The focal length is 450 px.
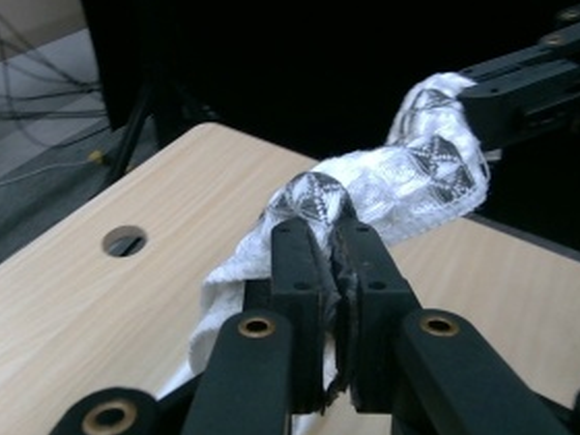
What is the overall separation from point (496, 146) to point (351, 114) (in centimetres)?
103.9

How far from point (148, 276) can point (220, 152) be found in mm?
227

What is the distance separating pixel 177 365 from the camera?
1.289 feet

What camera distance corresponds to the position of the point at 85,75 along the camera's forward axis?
2062mm

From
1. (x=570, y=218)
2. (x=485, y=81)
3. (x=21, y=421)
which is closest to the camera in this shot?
(x=485, y=81)

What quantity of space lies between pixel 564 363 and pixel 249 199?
0.369 m

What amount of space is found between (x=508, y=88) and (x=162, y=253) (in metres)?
0.405

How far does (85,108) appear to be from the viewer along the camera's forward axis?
1.885 metres

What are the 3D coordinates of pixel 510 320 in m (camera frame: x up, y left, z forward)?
(-0.101, -0.217, 0.443)

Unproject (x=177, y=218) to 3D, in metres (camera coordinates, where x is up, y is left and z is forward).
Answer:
(-0.001, 0.133, 0.528)

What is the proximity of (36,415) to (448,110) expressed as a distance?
0.384m

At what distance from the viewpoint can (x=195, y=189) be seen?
0.566 meters

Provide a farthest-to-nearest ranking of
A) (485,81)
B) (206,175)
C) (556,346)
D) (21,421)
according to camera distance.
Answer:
(206,175), (556,346), (21,421), (485,81)

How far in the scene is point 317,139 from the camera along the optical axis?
127.4 cm

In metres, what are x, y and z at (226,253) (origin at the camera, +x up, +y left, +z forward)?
(-0.039, 0.069, 0.489)

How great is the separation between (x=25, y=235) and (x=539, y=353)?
1402 millimetres

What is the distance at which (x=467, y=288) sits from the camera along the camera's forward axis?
46.9 centimetres

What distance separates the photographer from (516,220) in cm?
112.0

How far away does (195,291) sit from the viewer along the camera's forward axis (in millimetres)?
453

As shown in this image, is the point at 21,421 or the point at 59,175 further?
the point at 59,175

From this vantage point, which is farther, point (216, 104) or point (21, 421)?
point (216, 104)

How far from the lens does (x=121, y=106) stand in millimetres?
1515

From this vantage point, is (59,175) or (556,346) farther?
(59,175)
